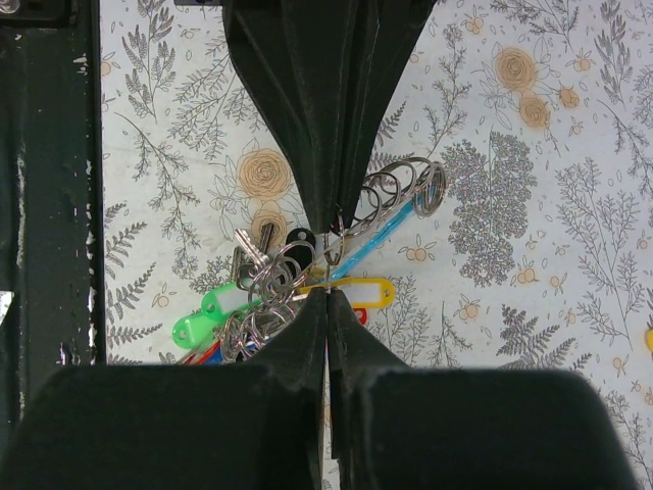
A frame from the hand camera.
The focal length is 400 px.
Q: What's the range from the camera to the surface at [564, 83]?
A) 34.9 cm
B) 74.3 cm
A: A) 34.9 cm
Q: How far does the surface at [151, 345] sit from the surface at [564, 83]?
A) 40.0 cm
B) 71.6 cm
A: A) 40.0 cm
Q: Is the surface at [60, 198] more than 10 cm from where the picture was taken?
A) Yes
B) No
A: A) Yes
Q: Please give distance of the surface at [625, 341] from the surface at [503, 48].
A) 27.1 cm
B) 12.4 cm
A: A) 27.1 cm
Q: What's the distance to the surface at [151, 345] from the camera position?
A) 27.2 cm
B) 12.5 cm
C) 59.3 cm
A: A) 27.2 cm
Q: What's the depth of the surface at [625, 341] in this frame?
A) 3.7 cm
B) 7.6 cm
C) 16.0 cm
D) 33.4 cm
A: D) 33.4 cm
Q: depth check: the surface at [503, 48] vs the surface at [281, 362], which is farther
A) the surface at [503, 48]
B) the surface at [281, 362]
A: A) the surface at [503, 48]
